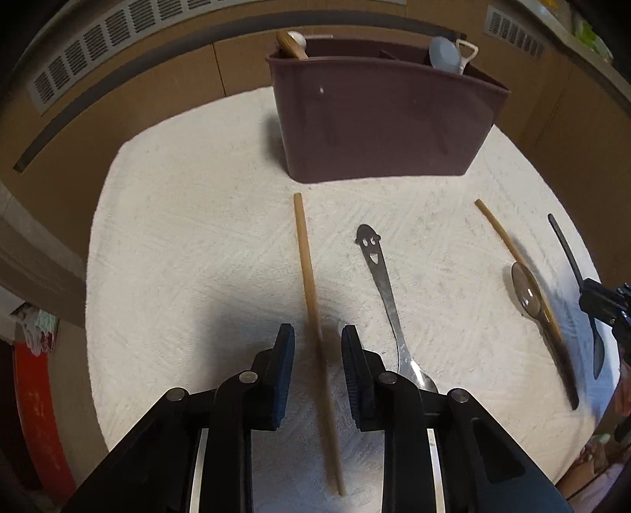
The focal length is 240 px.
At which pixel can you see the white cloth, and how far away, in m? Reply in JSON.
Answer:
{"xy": [189, 253], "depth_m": 0.161}

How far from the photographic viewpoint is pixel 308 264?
15.6 cm

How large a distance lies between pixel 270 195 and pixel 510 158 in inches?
12.07

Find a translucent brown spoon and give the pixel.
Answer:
[531,296]

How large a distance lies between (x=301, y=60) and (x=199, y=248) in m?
0.142

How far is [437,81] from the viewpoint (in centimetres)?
10.6

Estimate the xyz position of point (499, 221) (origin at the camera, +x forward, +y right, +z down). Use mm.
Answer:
(173, 167, -42)

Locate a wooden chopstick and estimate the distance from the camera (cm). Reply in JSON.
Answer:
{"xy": [312, 300], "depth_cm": 14.6}

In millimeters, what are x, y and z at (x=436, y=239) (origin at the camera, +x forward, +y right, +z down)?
(164, 89, -21)

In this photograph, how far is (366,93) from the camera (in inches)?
4.65

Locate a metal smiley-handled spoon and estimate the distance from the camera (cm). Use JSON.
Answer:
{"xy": [381, 284], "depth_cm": 15.0}

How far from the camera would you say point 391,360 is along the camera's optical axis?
130 mm

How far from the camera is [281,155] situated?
0.667ft

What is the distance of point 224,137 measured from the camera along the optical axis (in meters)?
0.222

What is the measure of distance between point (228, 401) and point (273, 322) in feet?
0.263

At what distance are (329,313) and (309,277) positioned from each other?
2.6 cm

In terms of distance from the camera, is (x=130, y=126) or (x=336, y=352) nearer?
(x=336, y=352)

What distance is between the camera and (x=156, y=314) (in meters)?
0.141

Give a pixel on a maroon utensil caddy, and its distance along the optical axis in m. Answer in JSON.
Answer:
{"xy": [387, 118], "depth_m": 0.136}

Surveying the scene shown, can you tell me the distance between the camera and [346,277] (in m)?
0.153

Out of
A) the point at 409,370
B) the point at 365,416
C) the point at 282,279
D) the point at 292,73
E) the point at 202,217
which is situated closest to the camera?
the point at 365,416

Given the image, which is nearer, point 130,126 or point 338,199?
point 338,199
